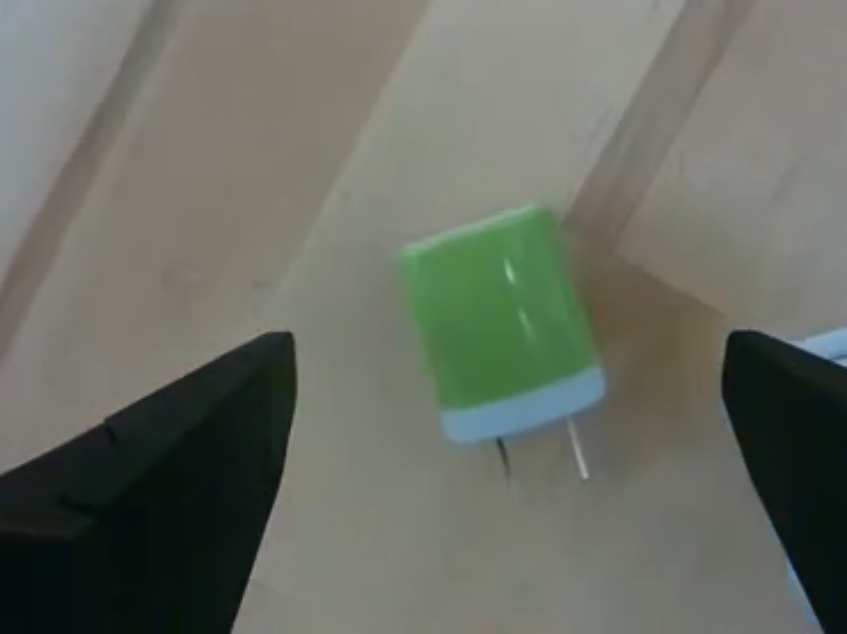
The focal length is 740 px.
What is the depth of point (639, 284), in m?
0.148
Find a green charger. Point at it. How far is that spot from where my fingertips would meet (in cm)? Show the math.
Where the fingertips would meet: at (514, 358), depth ≈ 11.0 cm
Green charger: at (500, 326), depth ≈ 12.2 cm
Ahead = object depth - fingertip depth = 12.2 - 11.0 = 1.2 cm
Right of the fingertips ≈ -0.1 cm
Down from the fingertips ≈ -0.3 cm
Straight-line distance = √(ahead² + right² + down²) = √(1.2² + (-0.1)² + (-0.3)²) = 1.2 cm
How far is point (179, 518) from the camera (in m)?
0.071
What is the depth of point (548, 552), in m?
0.152
